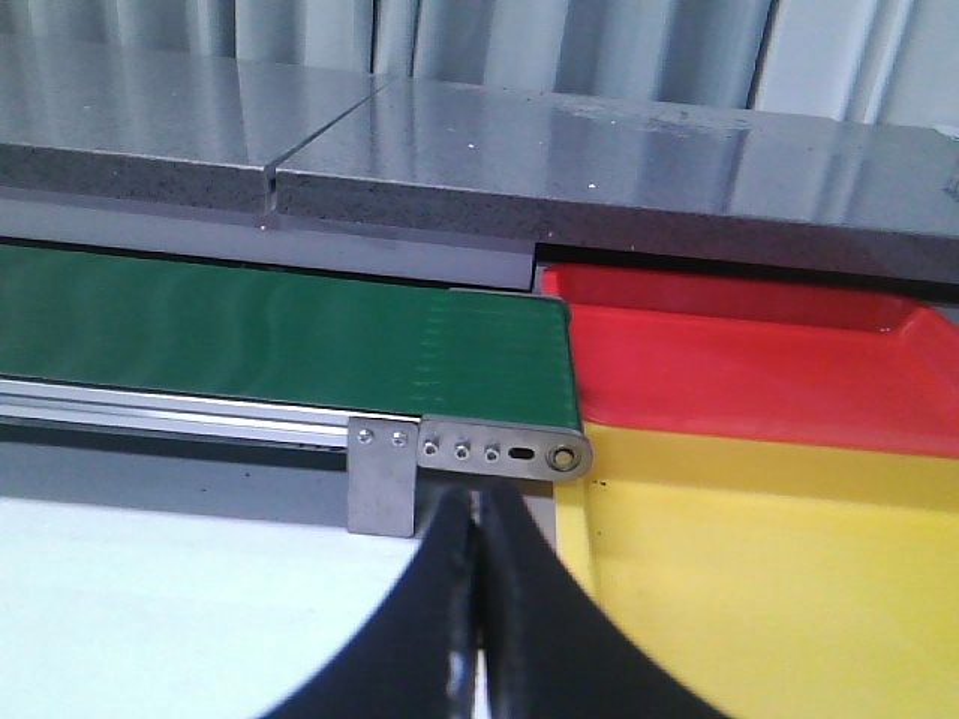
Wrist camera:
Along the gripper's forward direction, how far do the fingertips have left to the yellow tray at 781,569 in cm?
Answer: Close to 20.5 centimetres.
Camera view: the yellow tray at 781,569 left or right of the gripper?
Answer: Right, no doubt.
